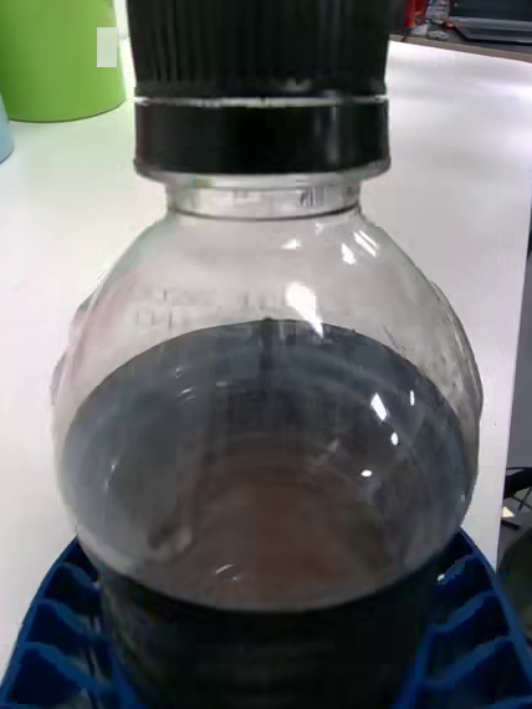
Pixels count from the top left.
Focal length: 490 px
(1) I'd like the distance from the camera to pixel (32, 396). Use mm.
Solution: 239mm
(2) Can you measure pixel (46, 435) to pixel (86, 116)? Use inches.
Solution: 15.9in
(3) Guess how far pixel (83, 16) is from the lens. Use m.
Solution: 0.449m
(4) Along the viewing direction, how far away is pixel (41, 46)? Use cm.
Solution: 44.4cm
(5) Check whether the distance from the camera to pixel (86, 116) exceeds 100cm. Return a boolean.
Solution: false
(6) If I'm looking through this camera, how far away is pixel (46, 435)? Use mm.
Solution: 223mm
